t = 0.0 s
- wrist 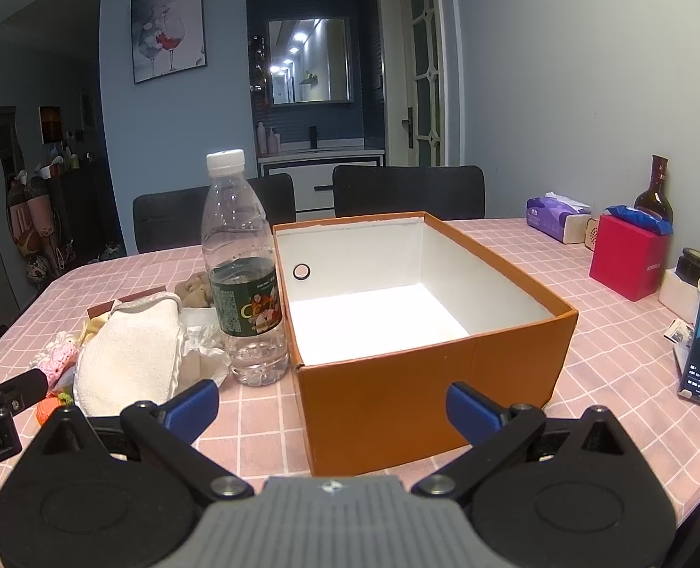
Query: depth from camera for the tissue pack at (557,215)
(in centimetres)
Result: Approximately 72.2 cm.
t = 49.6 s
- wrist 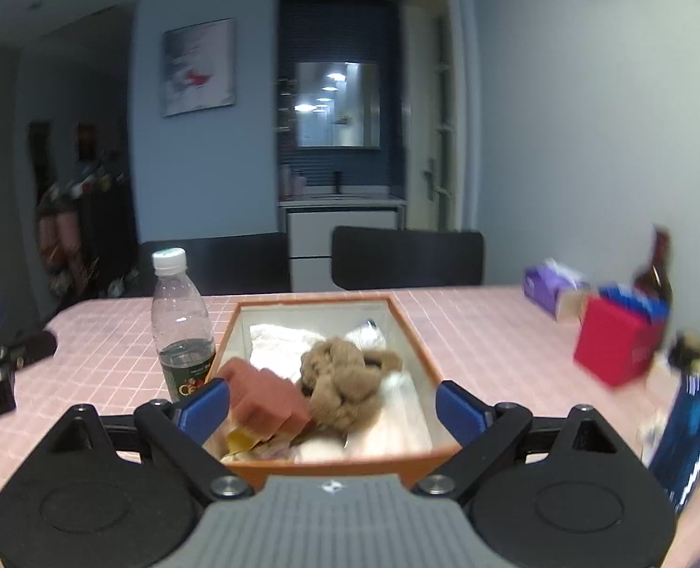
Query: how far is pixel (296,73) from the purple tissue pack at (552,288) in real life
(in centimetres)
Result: Just about 236.0 cm.
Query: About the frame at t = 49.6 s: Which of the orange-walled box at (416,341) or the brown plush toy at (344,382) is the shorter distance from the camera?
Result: The brown plush toy is the nearer one.
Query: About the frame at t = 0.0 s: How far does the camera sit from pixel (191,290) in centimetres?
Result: Depth: 43.7 cm.
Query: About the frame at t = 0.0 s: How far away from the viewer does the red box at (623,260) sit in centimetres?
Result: About 48.0 cm from the camera.
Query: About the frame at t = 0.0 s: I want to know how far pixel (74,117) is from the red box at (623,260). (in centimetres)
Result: Around 442.3 cm.
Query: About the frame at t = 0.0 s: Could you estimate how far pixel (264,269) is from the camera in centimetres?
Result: Approximately 30.1 cm.
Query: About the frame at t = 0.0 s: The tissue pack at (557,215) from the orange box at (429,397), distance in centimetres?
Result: ~70.4 cm
